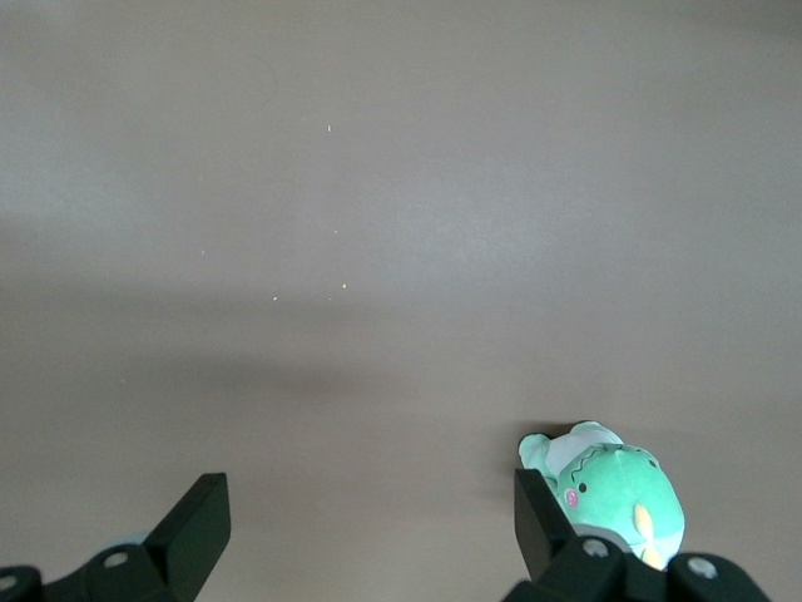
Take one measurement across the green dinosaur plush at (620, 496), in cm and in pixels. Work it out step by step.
True span ≈ 19.2 cm
Endpoints: (521, 439), (683, 533)
Span in the image = √((683 - 521)² + (533 - 439)²) = 187 px
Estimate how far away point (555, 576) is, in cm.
9.7
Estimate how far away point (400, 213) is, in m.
0.556
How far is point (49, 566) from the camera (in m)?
0.585
